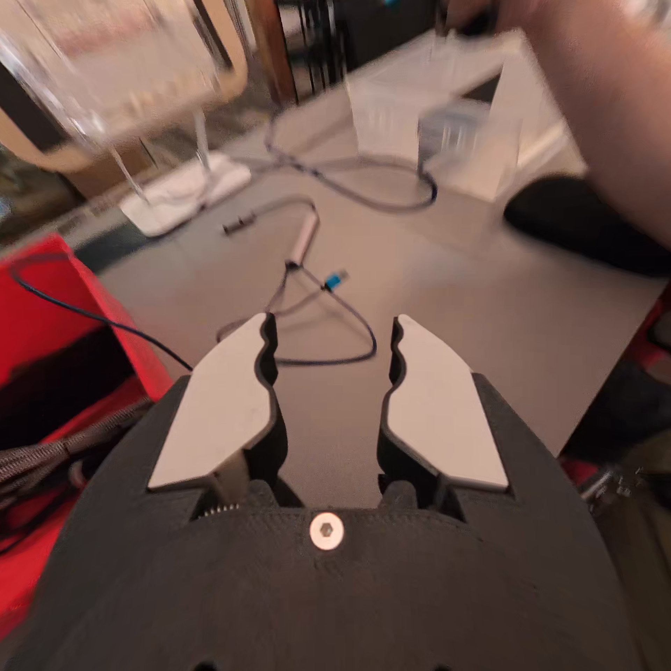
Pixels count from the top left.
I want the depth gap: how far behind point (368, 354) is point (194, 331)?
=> 2.0 inches
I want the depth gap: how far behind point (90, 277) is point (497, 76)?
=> 6.2 inches
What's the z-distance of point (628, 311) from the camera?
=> 10.9 inches
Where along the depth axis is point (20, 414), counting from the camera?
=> 10.0 inches
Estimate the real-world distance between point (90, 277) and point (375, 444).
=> 12.8 inches
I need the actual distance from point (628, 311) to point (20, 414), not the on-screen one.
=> 22.8 inches
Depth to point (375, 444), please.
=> 9.6 inches
